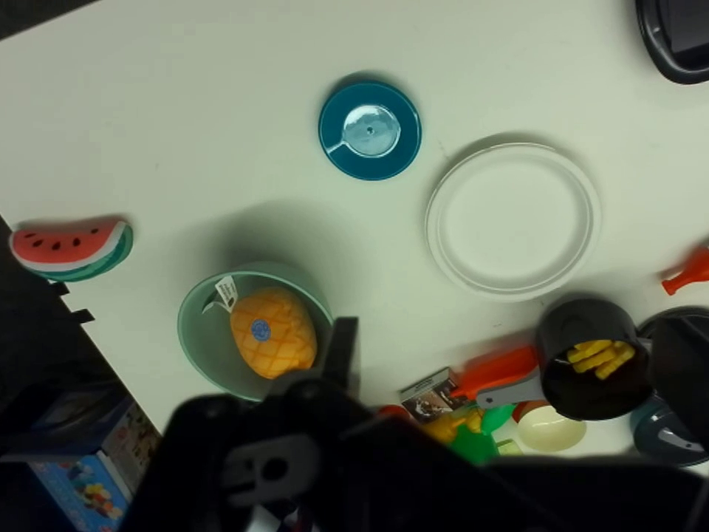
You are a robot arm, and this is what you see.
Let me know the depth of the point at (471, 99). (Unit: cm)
49.7 centimetres
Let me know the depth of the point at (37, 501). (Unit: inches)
46.9 inches
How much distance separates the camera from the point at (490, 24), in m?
0.464 metres
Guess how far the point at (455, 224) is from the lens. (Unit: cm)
55.9 centimetres
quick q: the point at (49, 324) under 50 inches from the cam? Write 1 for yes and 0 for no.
0
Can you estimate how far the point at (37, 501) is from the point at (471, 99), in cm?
122.3 centimetres
